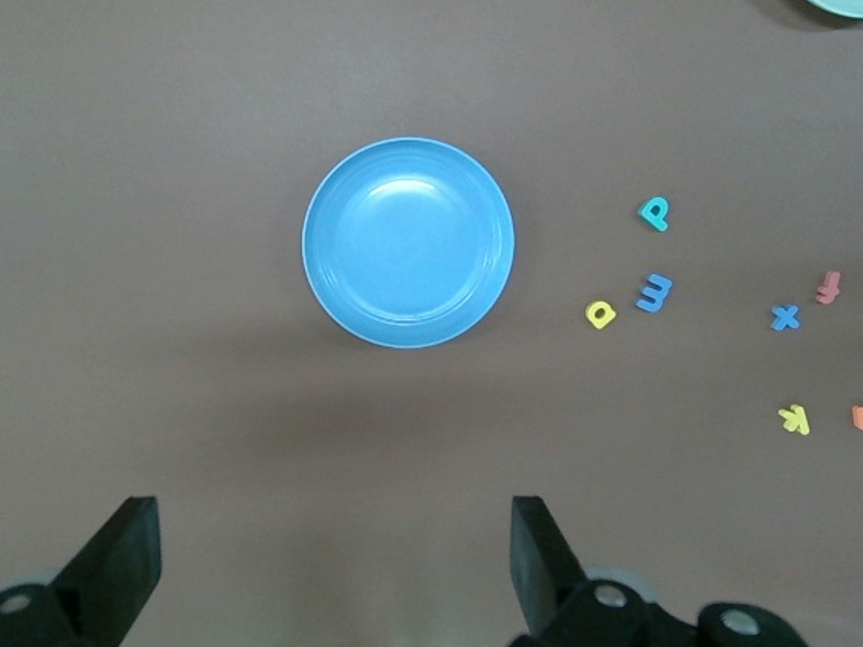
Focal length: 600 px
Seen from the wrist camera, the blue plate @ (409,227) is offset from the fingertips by 42 millimeters right.
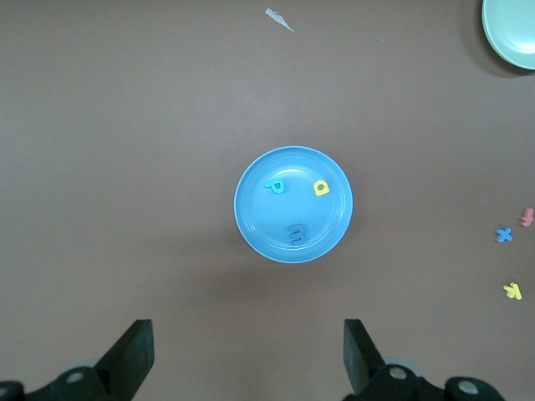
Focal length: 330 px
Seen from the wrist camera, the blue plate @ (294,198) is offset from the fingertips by 51 millimeters right.
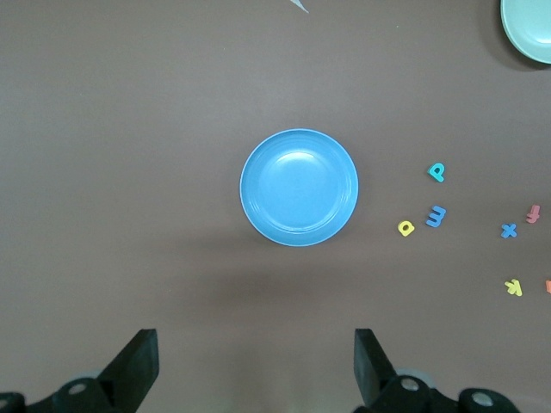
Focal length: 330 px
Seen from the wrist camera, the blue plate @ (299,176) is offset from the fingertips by 45 millimeters right.
